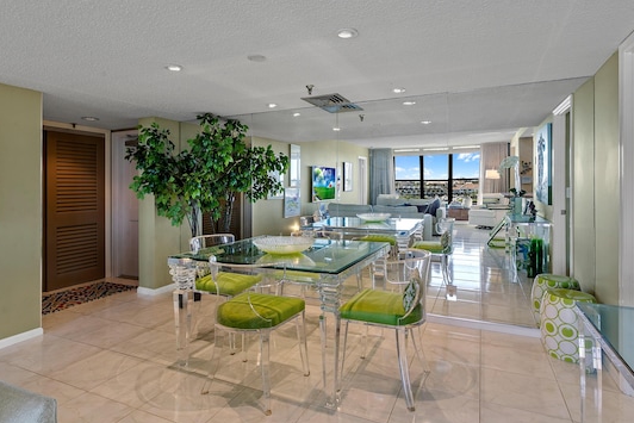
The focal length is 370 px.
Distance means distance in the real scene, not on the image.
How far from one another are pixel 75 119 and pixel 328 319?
156 inches

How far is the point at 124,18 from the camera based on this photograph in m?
1.84

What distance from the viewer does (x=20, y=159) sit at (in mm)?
3143

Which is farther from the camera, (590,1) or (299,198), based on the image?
(299,198)

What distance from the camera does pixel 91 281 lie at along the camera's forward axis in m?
5.13

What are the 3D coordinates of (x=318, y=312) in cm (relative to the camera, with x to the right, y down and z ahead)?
(2, 105, 388)

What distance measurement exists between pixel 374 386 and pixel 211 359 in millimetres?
1263

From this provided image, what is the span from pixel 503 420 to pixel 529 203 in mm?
3720

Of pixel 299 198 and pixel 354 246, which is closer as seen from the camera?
pixel 354 246

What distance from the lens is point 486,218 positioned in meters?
6.97

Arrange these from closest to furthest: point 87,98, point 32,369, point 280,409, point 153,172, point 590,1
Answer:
point 590,1, point 280,409, point 32,369, point 87,98, point 153,172

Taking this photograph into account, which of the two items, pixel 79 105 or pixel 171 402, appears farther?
pixel 79 105

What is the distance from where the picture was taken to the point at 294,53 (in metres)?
2.37

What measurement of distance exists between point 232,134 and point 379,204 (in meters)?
2.05

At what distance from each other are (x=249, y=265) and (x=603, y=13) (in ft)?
7.75

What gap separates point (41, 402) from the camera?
1.10 metres

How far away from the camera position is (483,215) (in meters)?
6.98

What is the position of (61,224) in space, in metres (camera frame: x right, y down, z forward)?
(-3.31, 0.16, 4.69)

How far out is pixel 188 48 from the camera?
227 cm

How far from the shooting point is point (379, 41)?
2178 mm

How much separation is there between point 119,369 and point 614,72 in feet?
13.0

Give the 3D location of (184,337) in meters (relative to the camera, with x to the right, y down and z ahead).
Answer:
(-1.15, 1.09, 3.21)

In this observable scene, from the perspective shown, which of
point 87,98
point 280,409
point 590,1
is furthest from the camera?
point 87,98
